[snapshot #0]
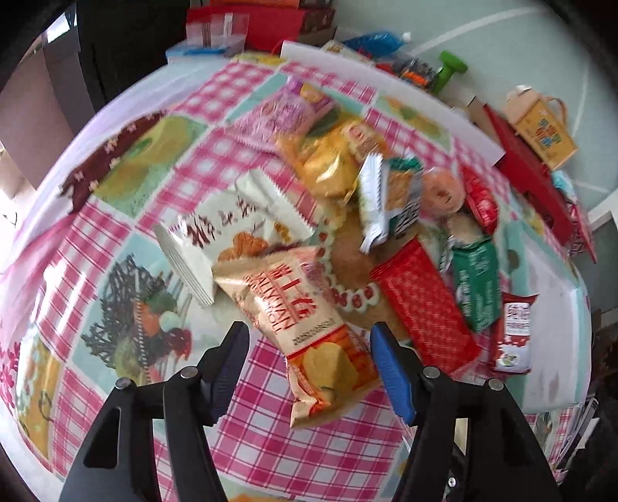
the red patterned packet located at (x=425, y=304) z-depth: 0.158m
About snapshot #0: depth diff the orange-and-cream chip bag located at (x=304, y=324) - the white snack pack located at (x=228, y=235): -0.031m
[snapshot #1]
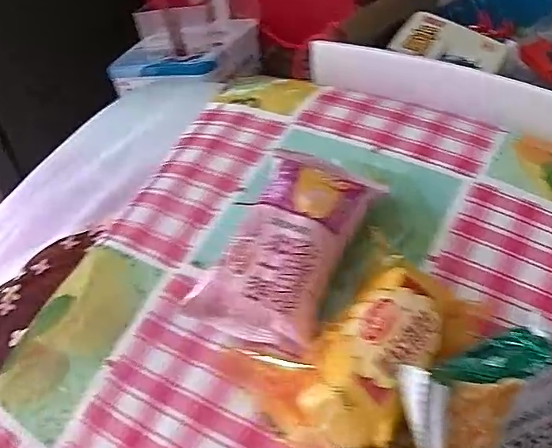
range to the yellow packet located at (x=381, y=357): 0.159m
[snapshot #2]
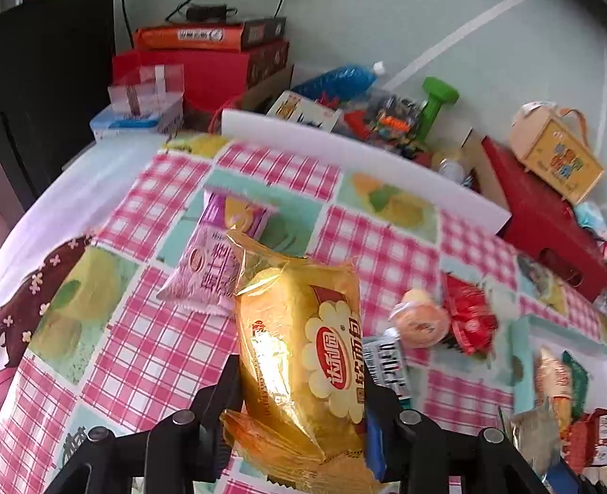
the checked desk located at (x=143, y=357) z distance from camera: 0.174m
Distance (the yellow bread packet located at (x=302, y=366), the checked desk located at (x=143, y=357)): 0.152m
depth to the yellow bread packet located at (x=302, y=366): 0.081m
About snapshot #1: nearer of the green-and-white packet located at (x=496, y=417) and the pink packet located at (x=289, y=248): the green-and-white packet
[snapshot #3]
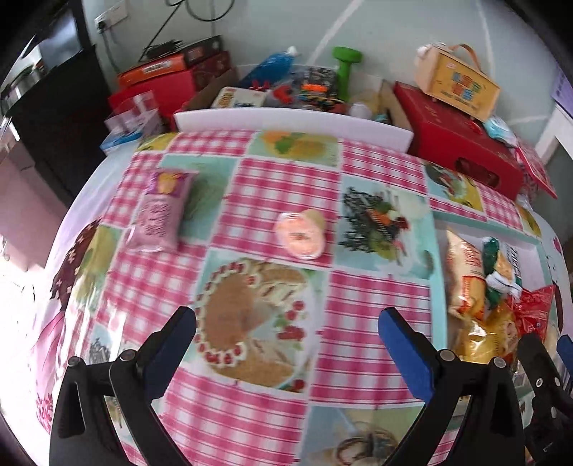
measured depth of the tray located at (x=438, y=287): 0.173m
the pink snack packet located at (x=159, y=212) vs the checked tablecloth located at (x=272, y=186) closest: the pink snack packet
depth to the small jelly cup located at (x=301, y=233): 0.195m
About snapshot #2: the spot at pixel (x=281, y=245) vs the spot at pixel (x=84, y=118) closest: the spot at pixel (x=281, y=245)
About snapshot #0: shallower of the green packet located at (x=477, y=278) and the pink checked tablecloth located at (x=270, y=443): the pink checked tablecloth
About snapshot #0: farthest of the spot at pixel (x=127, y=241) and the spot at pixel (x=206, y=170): the spot at pixel (x=206, y=170)
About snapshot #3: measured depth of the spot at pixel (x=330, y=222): 0.231m
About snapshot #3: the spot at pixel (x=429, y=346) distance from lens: 0.068m
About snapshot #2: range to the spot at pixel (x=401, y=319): 0.205m
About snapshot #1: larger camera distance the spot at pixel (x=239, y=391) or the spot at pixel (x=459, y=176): the spot at pixel (x=459, y=176)
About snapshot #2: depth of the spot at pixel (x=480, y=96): 0.470m
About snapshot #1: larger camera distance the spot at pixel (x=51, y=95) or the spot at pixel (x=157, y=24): the spot at pixel (x=51, y=95)
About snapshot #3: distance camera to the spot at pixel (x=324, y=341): 0.175m
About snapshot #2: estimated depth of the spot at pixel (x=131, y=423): 0.142m
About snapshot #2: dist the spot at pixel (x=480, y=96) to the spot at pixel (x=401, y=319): 0.552m
